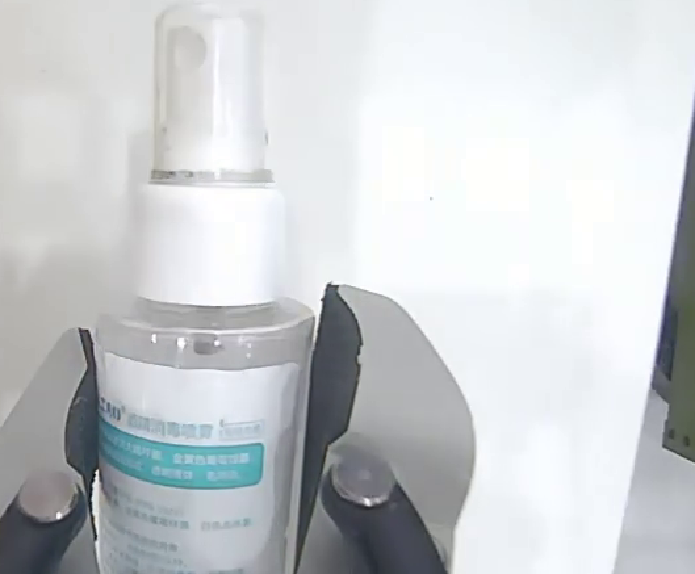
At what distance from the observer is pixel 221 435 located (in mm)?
96

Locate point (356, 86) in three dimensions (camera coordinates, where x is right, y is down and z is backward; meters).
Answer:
(0.001, -0.056, -0.188)

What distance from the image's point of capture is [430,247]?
19.2cm

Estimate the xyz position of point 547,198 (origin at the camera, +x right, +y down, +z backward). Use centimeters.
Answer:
(5.4, -2.4, -19.4)

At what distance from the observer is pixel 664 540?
875 millimetres

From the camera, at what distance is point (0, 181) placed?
18.2 centimetres

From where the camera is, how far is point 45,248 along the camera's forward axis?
0.602ft

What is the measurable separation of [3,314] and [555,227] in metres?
0.169

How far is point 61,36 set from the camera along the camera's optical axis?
0.182 metres

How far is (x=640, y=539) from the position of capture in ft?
2.837

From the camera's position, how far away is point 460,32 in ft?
0.623

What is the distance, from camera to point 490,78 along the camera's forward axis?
0.191 metres

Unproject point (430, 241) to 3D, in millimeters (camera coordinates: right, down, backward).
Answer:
(21, -12, -192)
